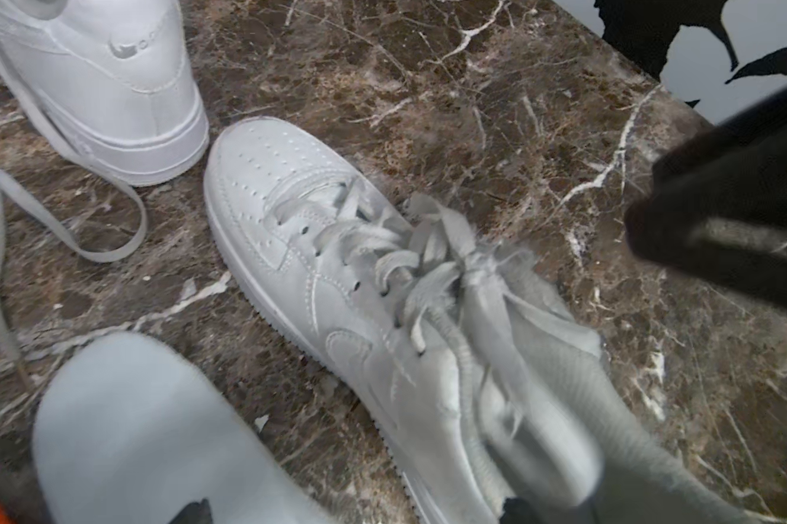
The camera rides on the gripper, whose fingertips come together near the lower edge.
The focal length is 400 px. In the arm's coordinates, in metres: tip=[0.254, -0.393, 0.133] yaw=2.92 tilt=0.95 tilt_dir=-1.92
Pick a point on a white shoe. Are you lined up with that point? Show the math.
White shoe: pixel (69, 16)
Going straight down, the gripper lands at: (312, 512)
Gap right in the image ≈ -0.117 m
Gap up in the image ≈ 0.175 m
Image right, in the arm's axes = (cos(yaw), sin(yaw)) = (cos(2.92), sin(2.92)) = (-0.976, 0.220)
Image up, in the arm's axes = (-sin(yaw), cos(yaw)) = (-0.220, -0.976)
Move = gap right · image right + gap up · image up = -0.117 · (-0.976, 0.220) + 0.175 · (-0.220, -0.976) = (0.076, -0.197) m
Goal = tip + move = (0.254, -0.393) + (0.076, -0.197) = (0.330, -0.590) m
Length of the move = √(0.076² + (-0.197)²) = 0.211 m
Lined up (within 0.02 m)? 0.211 ≥ 0.02, so no
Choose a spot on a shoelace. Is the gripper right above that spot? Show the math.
Shoelace: pixel (420, 251)
Going straight down, the gripper lands at: (312, 512)
Gap right in the image ≈ 0.035 m
Gap up in the image ≈ 0.091 m
Image right, in the arm's axes = (cos(yaw), sin(yaw)) = (cos(2.92), sin(2.92)) = (-0.976, 0.220)
Image up, in the arm's axes = (-sin(yaw), cos(yaw)) = (-0.220, -0.976)
Move = gap right · image right + gap up · image up = 0.035 · (-0.976, 0.220) + 0.091 · (-0.220, -0.976) = (-0.054, -0.081) m
Goal = tip + move = (0.254, -0.393) + (-0.054, -0.081) = (0.200, -0.474) m
Length of the move = √((-0.054)² + (-0.081)²) = 0.097 m
Lined up (within 0.02 m)? 0.097 ≥ 0.02, so no
